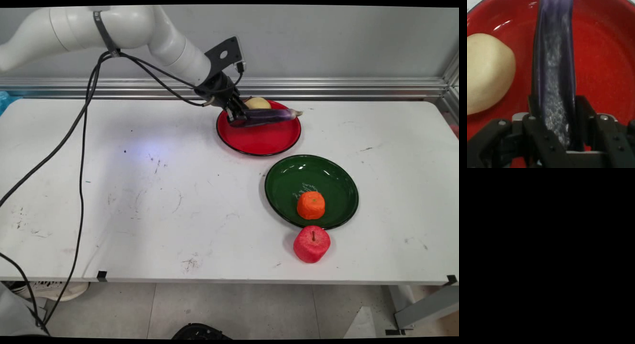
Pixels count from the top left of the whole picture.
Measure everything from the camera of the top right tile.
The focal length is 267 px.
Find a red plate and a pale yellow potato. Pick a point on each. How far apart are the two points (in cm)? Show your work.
Red plate: pixel (618, 57), depth ≈ 28.6 cm
Pale yellow potato: pixel (478, 73), depth ≈ 25.2 cm
Offset in the image plane ≈ 14.6 cm
Depth offset = 28.6 - 25.2 = 3.4 cm
Distance = √(offset in the image plane² + depth offset²) = √(14.6² + 3.4²) = 15.0 cm
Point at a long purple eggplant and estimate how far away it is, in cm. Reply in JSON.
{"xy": [556, 48], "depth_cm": 18.4}
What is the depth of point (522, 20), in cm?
32.8
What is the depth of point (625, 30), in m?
0.281
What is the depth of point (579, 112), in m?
0.163
